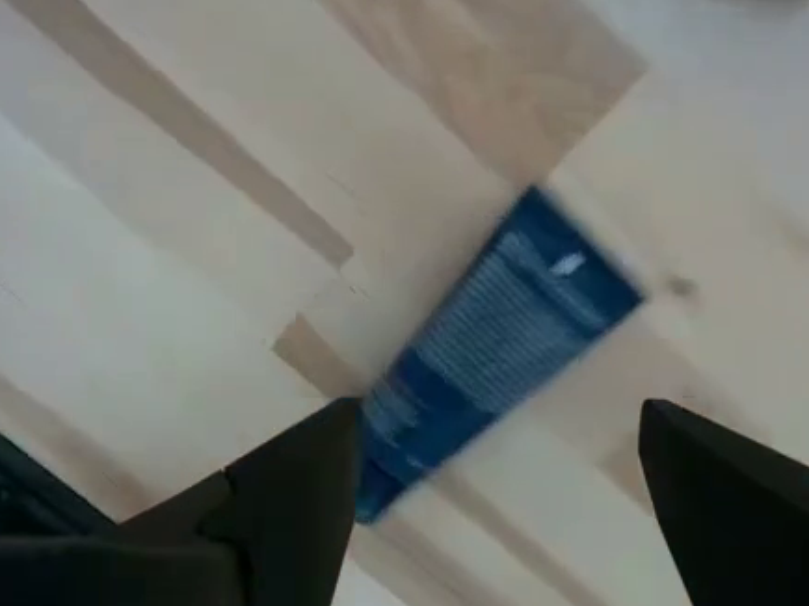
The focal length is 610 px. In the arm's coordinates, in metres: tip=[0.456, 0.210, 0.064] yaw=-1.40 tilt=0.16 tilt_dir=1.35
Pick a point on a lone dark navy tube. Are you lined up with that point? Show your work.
Lone dark navy tube: pixel (482, 354)
Where the gripper would land: (516, 329)
Gap right in the image ≈ -0.009 m
Gap up in the image ≈ -0.007 m
Image right, in the arm's axes = (cos(yaw), sin(yaw)) = (cos(-1.40), sin(-1.40)) = (0.170, -0.985)
Image up, in the arm's axes = (-sin(yaw), cos(yaw)) = (0.985, 0.170)
Move = gap right · image right + gap up · image up = -0.009 · (0.170, -0.985) + (-0.007) · (0.985, 0.170) = (-0.008, 0.008) m
New position = tip + move = (0.456, 0.210) + (-0.008, 0.008) = (0.448, 0.218) m
Length of the move = √((-0.008)² + 0.008²) = 0.011 m
Lined up (within 0.02 m)? 0.011 < 0.02, so yes
